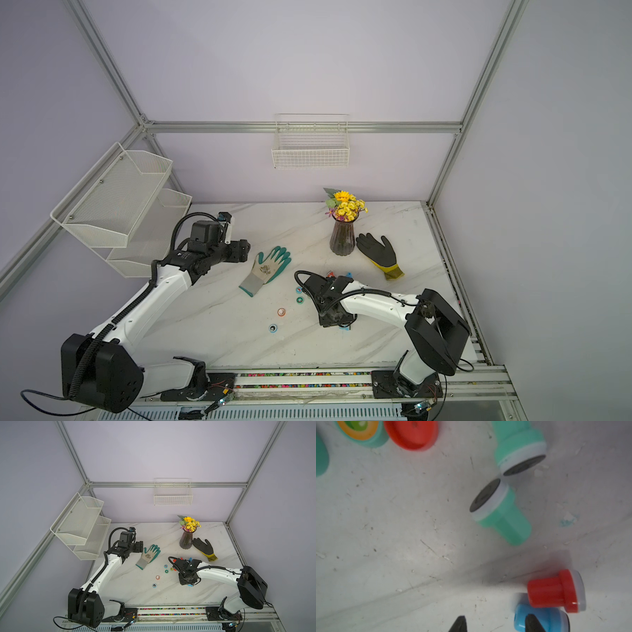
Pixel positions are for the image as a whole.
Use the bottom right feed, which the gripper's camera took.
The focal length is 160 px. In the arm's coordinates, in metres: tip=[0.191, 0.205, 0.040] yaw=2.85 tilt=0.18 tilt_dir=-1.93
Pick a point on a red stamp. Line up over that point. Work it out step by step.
Red stamp: pixel (555, 591)
Going straight down, the gripper lands at: (495, 592)
Gap right in the image ~ 0.039 m
Gap up in the image ~ 0.012 m
Image right, in the arm's axes = (cos(yaw), sin(yaw)) = (cos(2.85), sin(2.85)) = (-0.958, 0.287)
Image up, in the arm's axes = (-sin(yaw), cos(yaw)) = (-0.287, -0.958)
Move = gap right * image right + gap up * image up = 0.039 * (-0.958, 0.287) + 0.012 * (-0.287, -0.958) = (-0.041, 0.000) m
New position = tip + move = (0.191, 0.205) + (-0.041, 0.000) = (0.150, 0.205) m
Distance to move = sqrt((-0.041)**2 + 0.000**2) = 0.041 m
Lined up already (within 0.02 m)? 0.041 >= 0.02, so no
